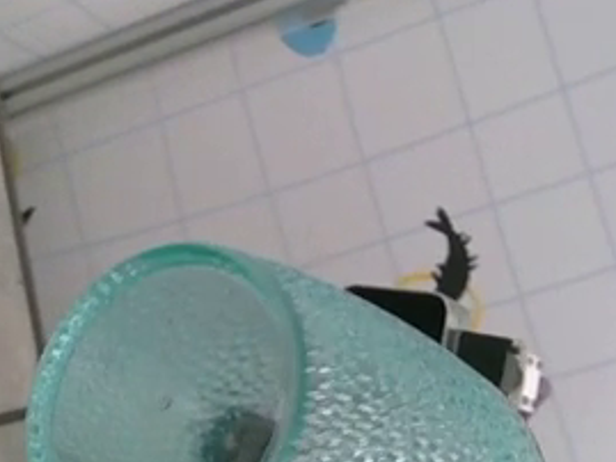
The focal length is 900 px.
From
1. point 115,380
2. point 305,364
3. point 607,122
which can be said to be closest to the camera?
point 305,364

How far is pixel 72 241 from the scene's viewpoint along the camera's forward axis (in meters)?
0.790

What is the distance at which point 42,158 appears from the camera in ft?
2.636

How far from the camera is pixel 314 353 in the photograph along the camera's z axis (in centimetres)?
13.5

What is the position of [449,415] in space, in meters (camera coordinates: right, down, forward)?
(0.025, 0.033, 0.163)

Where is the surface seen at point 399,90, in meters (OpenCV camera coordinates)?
(0.073, -0.114, 0.751)

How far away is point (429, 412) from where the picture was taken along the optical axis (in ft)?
0.514

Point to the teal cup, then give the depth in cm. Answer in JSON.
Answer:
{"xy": [289, 458], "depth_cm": 13.1}

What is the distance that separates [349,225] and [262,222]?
73mm

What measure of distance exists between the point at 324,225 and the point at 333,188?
0.102 ft

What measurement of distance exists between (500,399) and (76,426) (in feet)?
0.290

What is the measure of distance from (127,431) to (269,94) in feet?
2.072

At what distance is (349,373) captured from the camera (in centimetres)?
14.0

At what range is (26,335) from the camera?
2.199 feet

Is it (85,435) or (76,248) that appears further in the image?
(76,248)

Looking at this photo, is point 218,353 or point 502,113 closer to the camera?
point 218,353

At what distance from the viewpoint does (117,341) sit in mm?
157

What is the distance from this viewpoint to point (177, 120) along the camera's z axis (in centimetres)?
78.3
